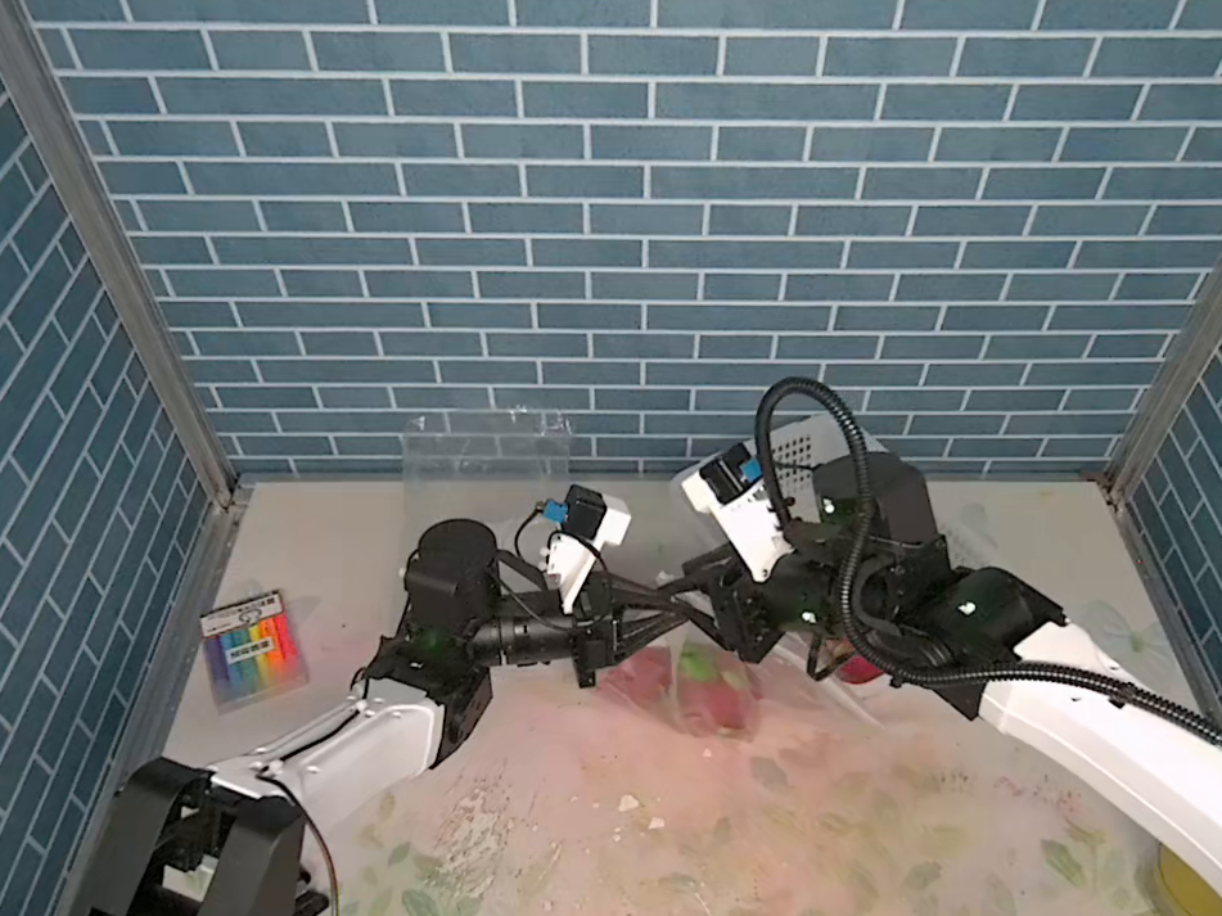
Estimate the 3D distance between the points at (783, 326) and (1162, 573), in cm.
58.5
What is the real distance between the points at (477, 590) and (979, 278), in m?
0.695
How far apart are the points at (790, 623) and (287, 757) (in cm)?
33.9
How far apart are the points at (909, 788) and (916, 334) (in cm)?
51.4
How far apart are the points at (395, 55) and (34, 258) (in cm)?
39.0
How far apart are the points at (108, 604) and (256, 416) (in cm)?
30.8
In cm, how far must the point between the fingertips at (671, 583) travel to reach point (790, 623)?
12.6
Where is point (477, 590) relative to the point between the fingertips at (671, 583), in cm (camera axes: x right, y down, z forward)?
-14.4, 0.3, -7.0
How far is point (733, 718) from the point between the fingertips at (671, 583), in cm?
19.4
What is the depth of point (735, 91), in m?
0.887
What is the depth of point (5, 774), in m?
0.842
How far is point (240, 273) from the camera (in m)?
1.031
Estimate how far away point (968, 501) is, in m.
1.214
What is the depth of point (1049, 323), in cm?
109.2
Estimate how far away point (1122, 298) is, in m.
1.069
